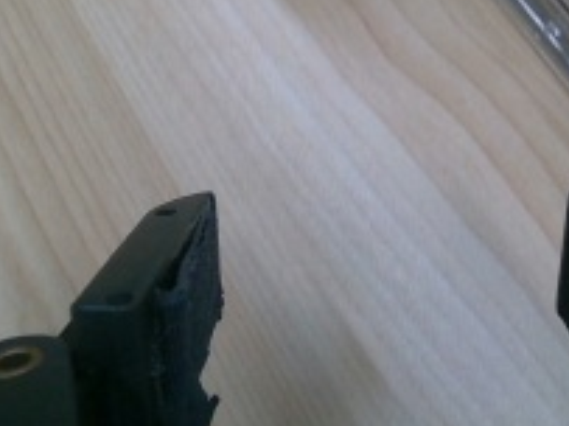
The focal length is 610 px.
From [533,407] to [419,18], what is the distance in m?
0.112

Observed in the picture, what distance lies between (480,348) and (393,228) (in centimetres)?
3.6

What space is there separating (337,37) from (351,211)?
0.052 metres

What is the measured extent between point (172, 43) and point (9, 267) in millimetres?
67

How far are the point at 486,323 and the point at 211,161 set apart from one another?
7.9cm

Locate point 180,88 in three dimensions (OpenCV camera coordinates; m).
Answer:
(-0.026, -0.031, 0.155)

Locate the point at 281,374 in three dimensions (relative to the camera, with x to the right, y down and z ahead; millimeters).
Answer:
(0, 35, 137)

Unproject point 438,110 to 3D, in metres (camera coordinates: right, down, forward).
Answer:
(0.043, -0.029, 0.167)

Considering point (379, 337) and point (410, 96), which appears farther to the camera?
point (410, 96)

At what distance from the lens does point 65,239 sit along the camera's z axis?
138mm

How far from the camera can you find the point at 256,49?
0.163 meters

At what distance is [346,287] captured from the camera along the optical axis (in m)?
0.145

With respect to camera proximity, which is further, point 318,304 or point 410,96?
point 410,96

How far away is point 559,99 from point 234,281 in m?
0.112

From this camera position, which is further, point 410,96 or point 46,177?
point 410,96

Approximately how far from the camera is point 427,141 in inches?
6.40

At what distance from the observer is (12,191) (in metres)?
0.140

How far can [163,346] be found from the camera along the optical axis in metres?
0.074

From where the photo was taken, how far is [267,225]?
5.80 inches

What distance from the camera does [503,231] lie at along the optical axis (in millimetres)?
158

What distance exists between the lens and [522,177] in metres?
0.164
